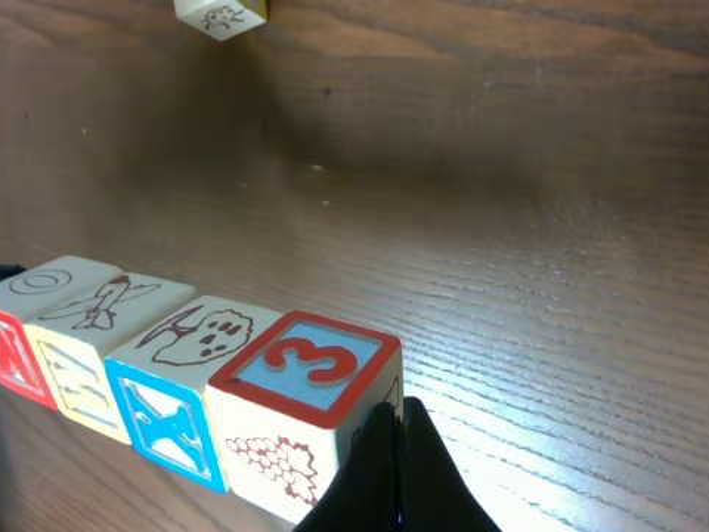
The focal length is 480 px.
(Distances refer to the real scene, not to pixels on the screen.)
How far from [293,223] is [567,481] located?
162 millimetres

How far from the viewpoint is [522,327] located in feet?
0.610

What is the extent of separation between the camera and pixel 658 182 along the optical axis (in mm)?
162

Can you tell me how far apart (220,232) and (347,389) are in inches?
7.20

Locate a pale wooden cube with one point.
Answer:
[223, 12]

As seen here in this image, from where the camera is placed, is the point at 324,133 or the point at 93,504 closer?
the point at 324,133

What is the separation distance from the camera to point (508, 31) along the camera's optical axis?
0.603 ft

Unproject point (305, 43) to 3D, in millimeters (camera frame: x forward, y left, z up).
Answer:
(228, 23, 105)

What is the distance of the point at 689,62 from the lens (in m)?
0.156

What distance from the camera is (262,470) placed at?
0.097 m

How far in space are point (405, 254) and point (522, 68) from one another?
0.288ft

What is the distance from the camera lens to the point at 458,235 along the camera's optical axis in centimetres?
19.7

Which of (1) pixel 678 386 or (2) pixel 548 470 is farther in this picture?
(2) pixel 548 470

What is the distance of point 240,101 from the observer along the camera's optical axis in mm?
247

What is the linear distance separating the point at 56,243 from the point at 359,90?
232mm

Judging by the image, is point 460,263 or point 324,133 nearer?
point 460,263

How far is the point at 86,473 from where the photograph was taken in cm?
31.9

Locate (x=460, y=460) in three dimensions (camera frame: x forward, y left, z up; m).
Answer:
(0.201, -0.045, -0.082)
